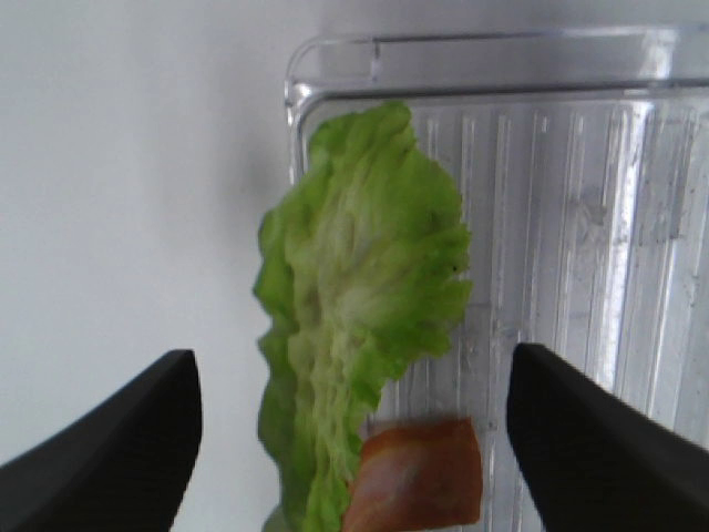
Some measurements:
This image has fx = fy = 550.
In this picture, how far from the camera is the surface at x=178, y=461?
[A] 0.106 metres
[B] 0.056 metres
A
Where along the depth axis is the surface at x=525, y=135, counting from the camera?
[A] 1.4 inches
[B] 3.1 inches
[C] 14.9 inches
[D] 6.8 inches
D
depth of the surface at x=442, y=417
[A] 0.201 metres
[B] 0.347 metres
A
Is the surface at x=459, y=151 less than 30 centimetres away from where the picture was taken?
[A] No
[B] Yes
B
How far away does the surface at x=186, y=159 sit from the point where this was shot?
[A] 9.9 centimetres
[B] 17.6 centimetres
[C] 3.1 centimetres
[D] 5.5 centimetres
B
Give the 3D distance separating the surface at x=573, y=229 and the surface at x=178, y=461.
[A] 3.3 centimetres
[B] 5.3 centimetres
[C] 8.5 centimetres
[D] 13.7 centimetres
D
